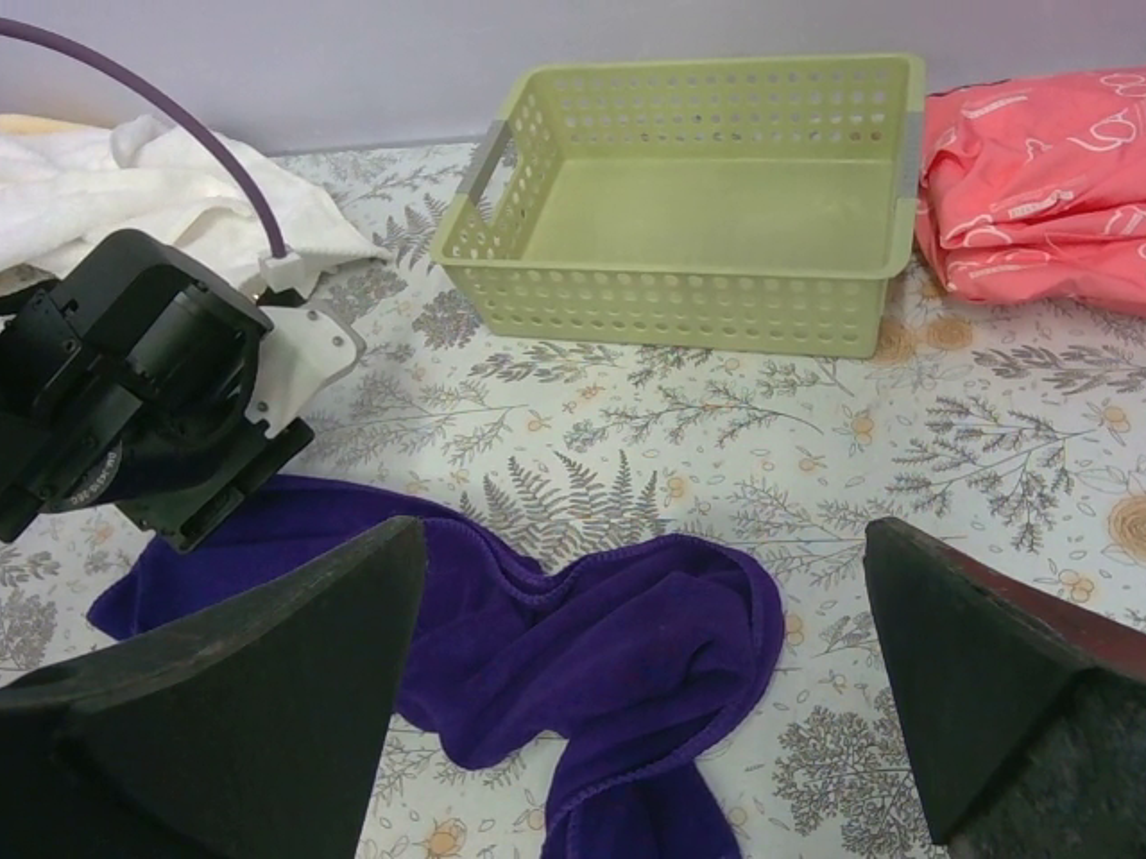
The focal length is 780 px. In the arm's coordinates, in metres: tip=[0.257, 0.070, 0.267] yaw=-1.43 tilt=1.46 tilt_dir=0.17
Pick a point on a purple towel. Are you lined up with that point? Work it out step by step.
Purple towel: pixel (632, 646)
Spot straight below the gripper: (755, 773)
Gap right in the image ≈ -0.050 m
Gap up in the image ≈ 0.048 m
Image right, in the arm's axes = (cos(yaw), sin(yaw)) = (cos(-1.43), sin(-1.43)) = (0.140, -0.990)
Image up, in the arm's axes = (-sin(yaw), cos(yaw)) = (0.990, 0.140)
Move = gap right * image right + gap up * image up = -0.050 * (0.140, -0.990) + 0.048 * (0.990, 0.140) = (0.041, 0.056) m
New position = tip + move = (0.257, 0.070) + (0.041, 0.056) = (0.298, 0.126) m
Length of the move = sqrt(0.041^2 + 0.056^2) = 0.069 m
Lined up (within 0.02 m)? 0.069 >= 0.02, so no
